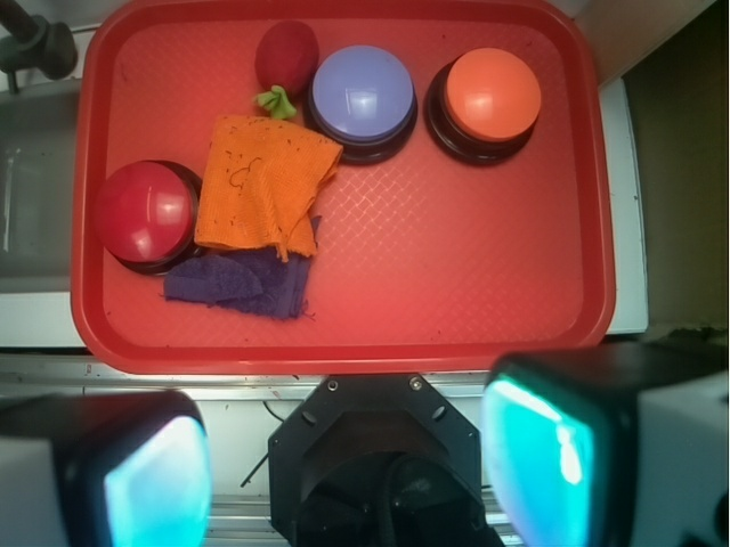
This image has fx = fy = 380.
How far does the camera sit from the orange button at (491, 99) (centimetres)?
That's 25.1 centimetres.

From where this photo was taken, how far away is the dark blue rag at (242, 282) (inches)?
Its depth is about 10.2 inches.

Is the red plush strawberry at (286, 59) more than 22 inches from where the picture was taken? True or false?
False.

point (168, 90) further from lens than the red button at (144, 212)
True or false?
True.

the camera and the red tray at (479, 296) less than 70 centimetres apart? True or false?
True.

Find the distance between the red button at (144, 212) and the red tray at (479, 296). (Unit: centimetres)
About 24.4 centimetres apart.

